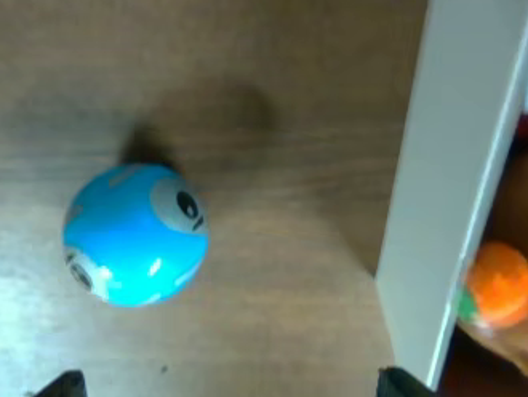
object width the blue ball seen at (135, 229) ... 6 centimeters
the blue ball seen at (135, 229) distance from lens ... 19 centimeters
